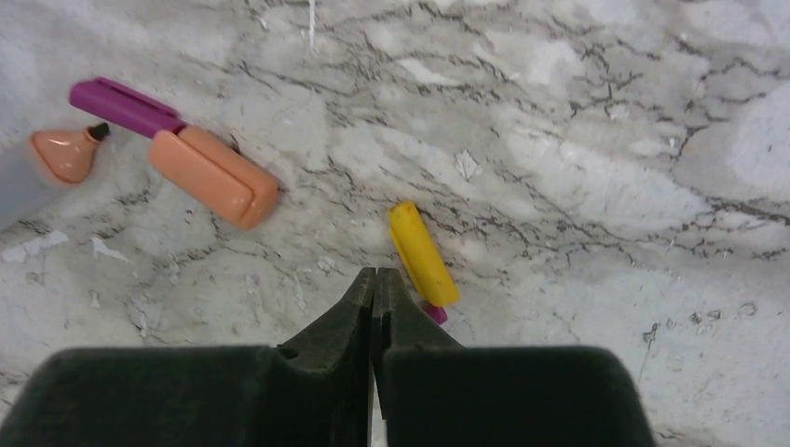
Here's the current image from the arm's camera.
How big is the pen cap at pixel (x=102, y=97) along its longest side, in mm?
Roughly 42mm at its longest.
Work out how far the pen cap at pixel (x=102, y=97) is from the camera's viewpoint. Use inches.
About 5.8in.
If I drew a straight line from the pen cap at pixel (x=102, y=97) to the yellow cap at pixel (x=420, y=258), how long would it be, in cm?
Estimated: 13.2cm.
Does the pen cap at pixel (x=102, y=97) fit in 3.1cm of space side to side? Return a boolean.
true
